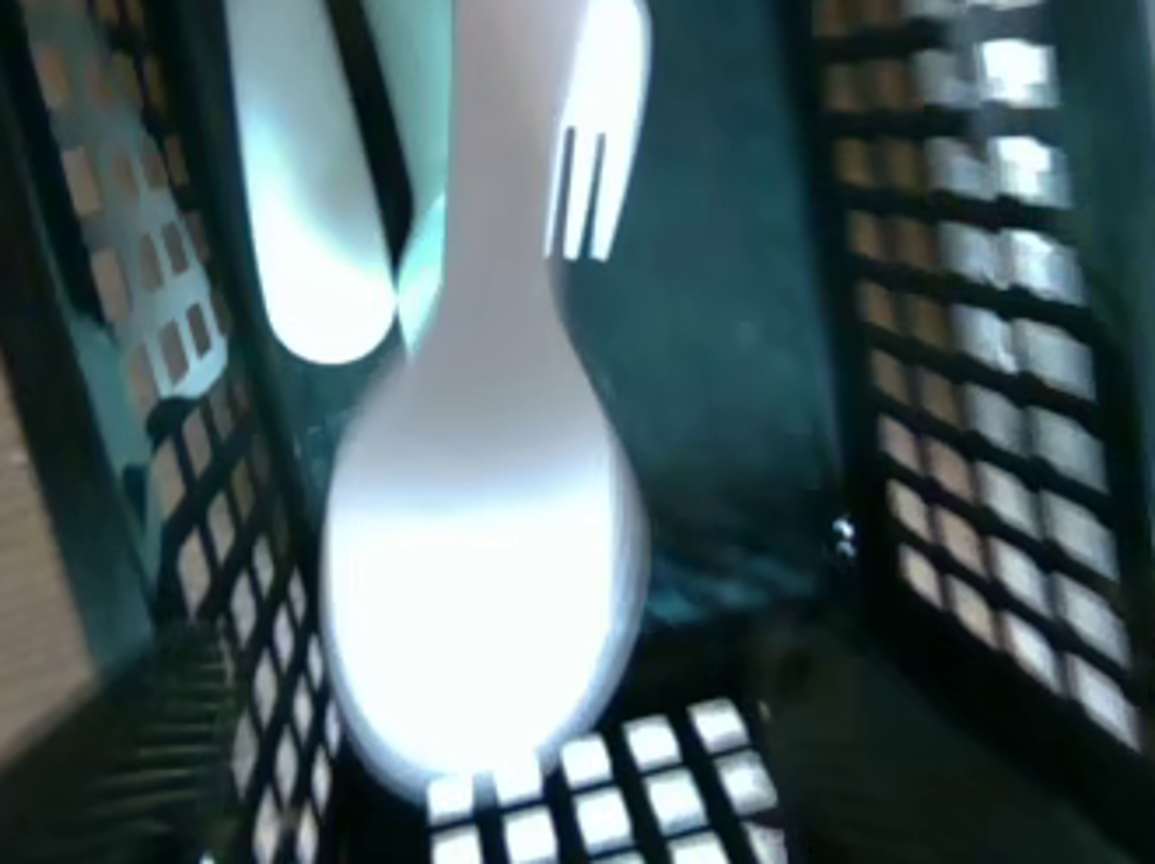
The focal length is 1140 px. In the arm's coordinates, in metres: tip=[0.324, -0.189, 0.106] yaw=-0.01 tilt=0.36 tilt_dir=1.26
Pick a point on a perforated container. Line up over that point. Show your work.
Perforated container: at (915, 722)
Going straight down, the gripper lands at: (411, 405)
Gap right in the image ≈ 0.026 m
Gap up in the image ≈ 0.008 m, after correcting for the viewing angle (in raw pixels, the point is below the landing spot)
Image right, in the arm's axes = (cos(yaw), sin(yaw)) = (cos(-0.01), sin(-0.01)) = (1.000, -0.010)
Image up, in the arm's axes = (-sin(yaw), cos(yaw)) = (0.010, 1.000)
Move = gap right × image right + gap up × image up = 0.026 × (1.000, -0.010) + 0.008 × (0.010, 1.000) = (0.026, 0.008) m
New position = tip + move = (0.324, -0.189) + (0.026, 0.008) = (0.350, -0.181) m
Distance to move = √(0.026² + 0.008²) = 0.027 m
Lined up before moving (within 0.02 m)? 0.027 ≥ 0.02, so no
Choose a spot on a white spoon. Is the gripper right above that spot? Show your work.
White spoon: at (309, 190)
Going straight down, the gripper lands at: (411, 405)
Gap right in the image ≈ -0.017 m
Gap up in the image ≈ 0.038 m
Image right, in the arm's axes = (cos(yaw), sin(yaw)) = (cos(-0.01), sin(-0.01)) = (1.000, -0.010)
Image up, in the arm's axes = (-sin(yaw), cos(yaw)) = (0.010, 1.000)
Move = gap right × image right + gap up × image up = -0.017 × (1.000, -0.010) + 0.038 × (0.010, 1.000) = (-0.017, 0.038) m
New position = tip + move = (0.324, -0.189) + (-0.017, 0.038) = (0.307, -0.151) m
Distance to move = √((-0.017)² + 0.038²) = 0.042 m
Lined up (within 0.02 m)? 0.042 ≥ 0.02, so no
